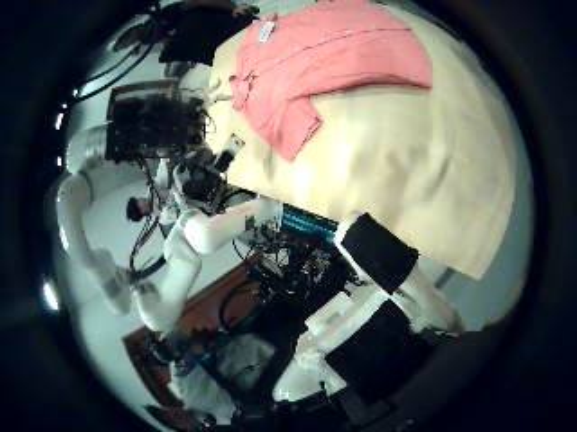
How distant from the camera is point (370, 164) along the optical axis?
0.858 ft

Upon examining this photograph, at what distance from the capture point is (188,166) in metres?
0.198

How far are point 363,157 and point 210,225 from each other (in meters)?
0.405

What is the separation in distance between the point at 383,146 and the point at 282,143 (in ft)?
0.858

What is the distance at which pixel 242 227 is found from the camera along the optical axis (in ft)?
1.328

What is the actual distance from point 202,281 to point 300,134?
184.7 cm

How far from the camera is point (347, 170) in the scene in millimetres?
298

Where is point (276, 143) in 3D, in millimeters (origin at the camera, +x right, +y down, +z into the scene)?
(-20, -203, 371)

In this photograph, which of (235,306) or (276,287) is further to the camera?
(235,306)

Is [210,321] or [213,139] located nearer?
[213,139]

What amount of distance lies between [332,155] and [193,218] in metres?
0.398

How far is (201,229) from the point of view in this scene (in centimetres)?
30.6

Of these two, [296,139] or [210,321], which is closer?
[296,139]

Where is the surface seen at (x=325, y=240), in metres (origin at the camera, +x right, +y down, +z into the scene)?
(0.145, 0.097, 0.455)

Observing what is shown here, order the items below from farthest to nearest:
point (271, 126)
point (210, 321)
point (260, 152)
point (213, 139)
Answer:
point (210, 321)
point (213, 139)
point (260, 152)
point (271, 126)

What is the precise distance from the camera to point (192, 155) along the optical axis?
0.193 m

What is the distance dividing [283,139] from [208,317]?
177.5cm

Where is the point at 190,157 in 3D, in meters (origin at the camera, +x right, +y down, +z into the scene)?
(-0.159, -0.093, 0.192)

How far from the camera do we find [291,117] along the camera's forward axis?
318mm

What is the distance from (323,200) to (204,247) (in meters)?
0.336

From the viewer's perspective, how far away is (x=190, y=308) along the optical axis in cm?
110.3

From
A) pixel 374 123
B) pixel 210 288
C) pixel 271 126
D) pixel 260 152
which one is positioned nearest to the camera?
pixel 374 123

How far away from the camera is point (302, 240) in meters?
0.526
